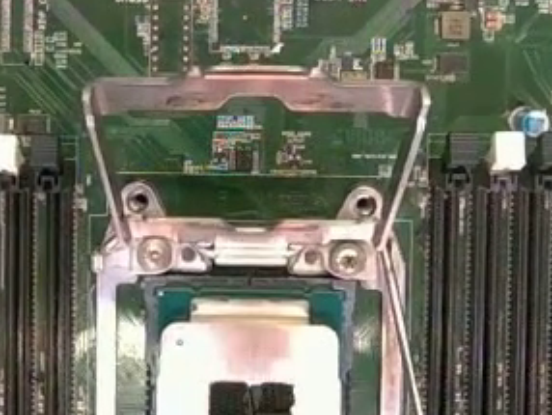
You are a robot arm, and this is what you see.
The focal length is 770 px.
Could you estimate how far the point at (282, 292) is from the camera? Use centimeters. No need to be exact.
~19cm

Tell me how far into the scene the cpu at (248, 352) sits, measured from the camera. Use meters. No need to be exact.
~0.19m

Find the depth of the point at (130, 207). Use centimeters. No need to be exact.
~19cm

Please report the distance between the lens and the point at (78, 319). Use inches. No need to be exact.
~8in

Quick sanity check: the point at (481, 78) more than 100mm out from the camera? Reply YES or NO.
YES

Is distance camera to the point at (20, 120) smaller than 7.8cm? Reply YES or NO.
NO

